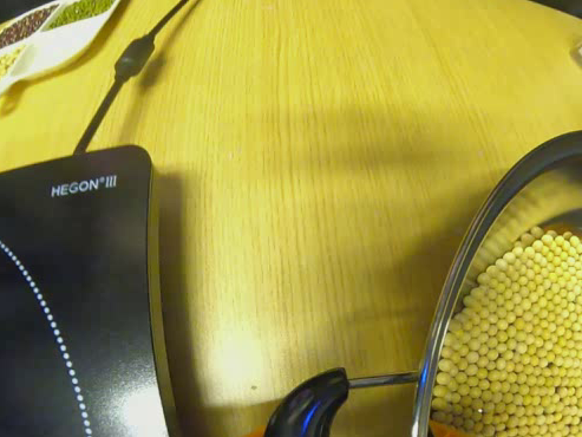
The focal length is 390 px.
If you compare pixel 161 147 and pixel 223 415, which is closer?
pixel 223 415

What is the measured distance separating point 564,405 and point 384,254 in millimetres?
139

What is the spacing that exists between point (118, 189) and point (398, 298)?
5.76 inches

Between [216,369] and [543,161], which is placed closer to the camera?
[543,161]

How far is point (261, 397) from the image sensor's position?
16.2 cm

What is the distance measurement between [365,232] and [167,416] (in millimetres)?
139

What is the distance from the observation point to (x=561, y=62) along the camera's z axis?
10.93 inches

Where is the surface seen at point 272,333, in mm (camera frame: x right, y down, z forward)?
(-10, 62, 174)

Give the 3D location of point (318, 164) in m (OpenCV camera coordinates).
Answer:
(0.015, -0.035, 0.212)

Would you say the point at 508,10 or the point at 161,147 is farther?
the point at 508,10

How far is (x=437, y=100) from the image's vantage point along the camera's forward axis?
0.778ft

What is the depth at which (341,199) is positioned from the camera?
20.4 cm

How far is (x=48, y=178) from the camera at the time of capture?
0.15 meters

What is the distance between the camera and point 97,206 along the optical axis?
14.6 cm

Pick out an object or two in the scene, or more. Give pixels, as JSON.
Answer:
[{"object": "cooktop", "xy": [1, 336]}]

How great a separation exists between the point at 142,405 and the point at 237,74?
0.22 metres

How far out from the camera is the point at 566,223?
0.17 m

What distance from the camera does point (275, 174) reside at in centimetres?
20.8
